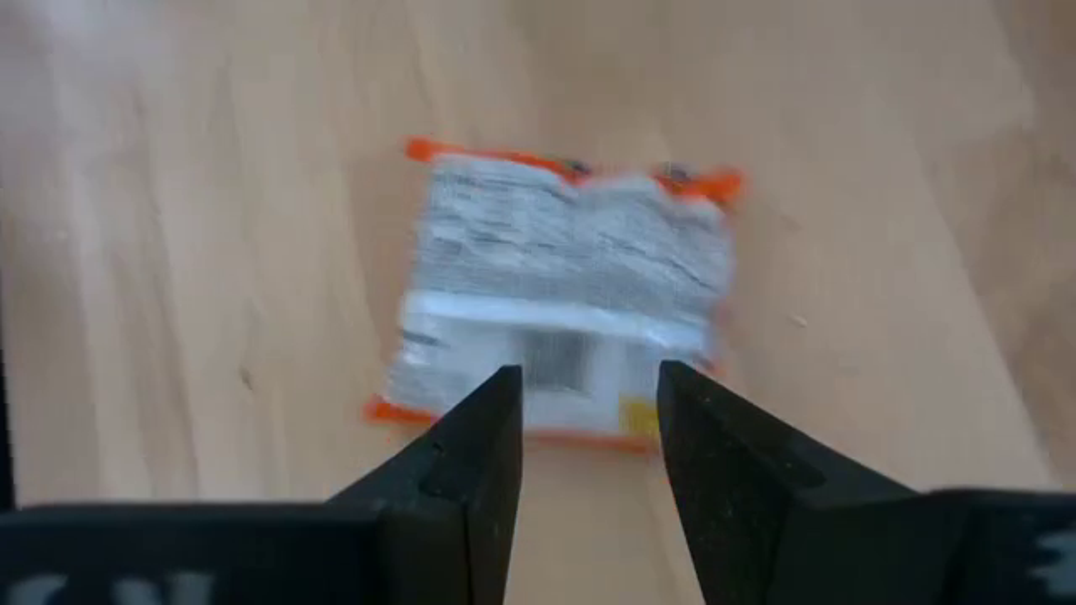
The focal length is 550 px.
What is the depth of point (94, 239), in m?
0.27
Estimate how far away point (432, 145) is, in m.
0.25
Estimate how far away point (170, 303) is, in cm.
25.7
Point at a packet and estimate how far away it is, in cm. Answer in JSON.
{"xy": [572, 286], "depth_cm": 19.6}
